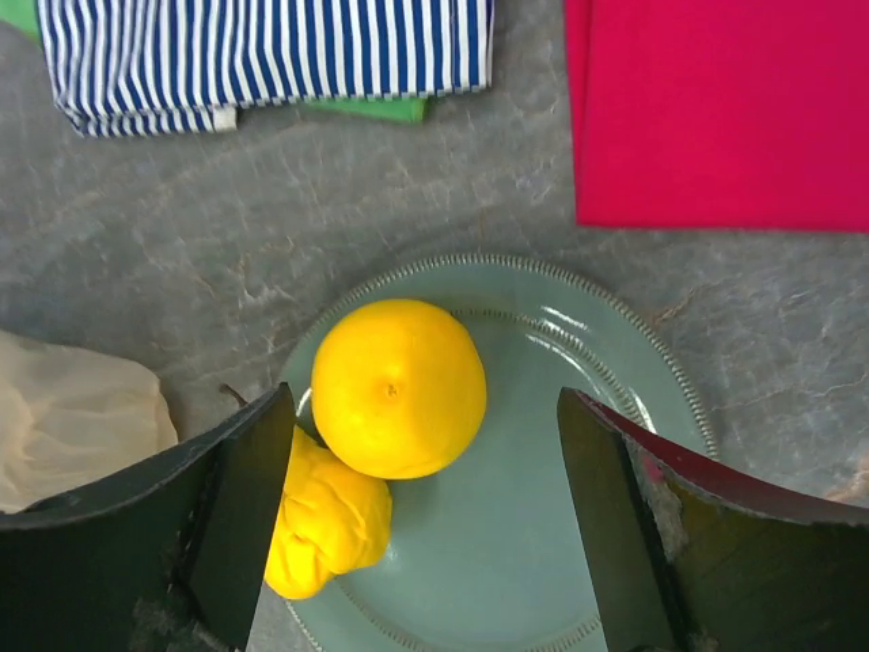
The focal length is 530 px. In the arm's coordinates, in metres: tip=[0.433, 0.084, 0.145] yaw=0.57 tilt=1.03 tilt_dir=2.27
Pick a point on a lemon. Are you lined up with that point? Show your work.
Lemon: pixel (398, 389)
Spot straight below the gripper: (456, 402)
Gap right in the image: about -0.021 m
Gap up in the image: about 0.005 m
Image right, in the arm's axes = (cos(yaw), sin(yaw)) = (cos(0.57), sin(0.57)) = (0.842, 0.540)
Image up, in the arm's axes = (-sin(yaw), cos(yaw)) = (-0.540, 0.842)
Move = gap right * image right + gap up * image up = -0.021 * (0.842, 0.540) + 0.005 * (-0.540, 0.842) = (-0.020, -0.007) m
New position = tip + move = (0.433, 0.084) + (-0.020, -0.007) = (0.413, 0.077) m
Length of the move = sqrt((-0.020)^2 + (-0.007)^2) = 0.021 m
Lined up (within 0.02 m)? 0.021 >= 0.02, so no
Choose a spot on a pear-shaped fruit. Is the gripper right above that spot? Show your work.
Pear-shaped fruit: pixel (326, 516)
Spot straight below the gripper: (456, 402)
Gap right in the image: about -0.054 m
Gap up in the image: about -0.045 m
Image right, in the arm's axes = (cos(yaw), sin(yaw)) = (cos(0.57), sin(0.57)) = (0.842, 0.540)
Image up, in the arm's axes = (-sin(yaw), cos(yaw)) = (-0.540, 0.842)
Move = gap right * image right + gap up * image up = -0.054 * (0.842, 0.540) + (-0.045) * (-0.540, 0.842) = (-0.021, -0.067) m
New position = tip + move = (0.433, 0.084) + (-0.021, -0.067) = (0.412, 0.017) m
Length of the move = sqrt((-0.021)^2 + (-0.067)^2) = 0.070 m
Lined up (within 0.02 m)? 0.070 >= 0.02, so no
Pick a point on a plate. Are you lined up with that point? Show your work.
Plate: pixel (543, 571)
Spot straight below the gripper: (456, 402)
Gap right in the image: about 0.030 m
Gap up in the image: about -0.079 m
Image right, in the arm's axes = (cos(yaw), sin(yaw)) = (cos(0.57), sin(0.57)) = (0.842, 0.540)
Image up, in the arm's axes = (-sin(yaw), cos(yaw)) = (-0.540, 0.842)
Move = gap right * image right + gap up * image up = 0.030 * (0.842, 0.540) + (-0.079) * (-0.540, 0.842) = (0.068, -0.050) m
New position = tip + move = (0.433, 0.084) + (0.068, -0.050) = (0.501, 0.034) m
Length of the move = sqrt(0.068^2 + (-0.050)^2) = 0.084 m
Lined up (within 0.02 m)? 0.084 >= 0.02, so no
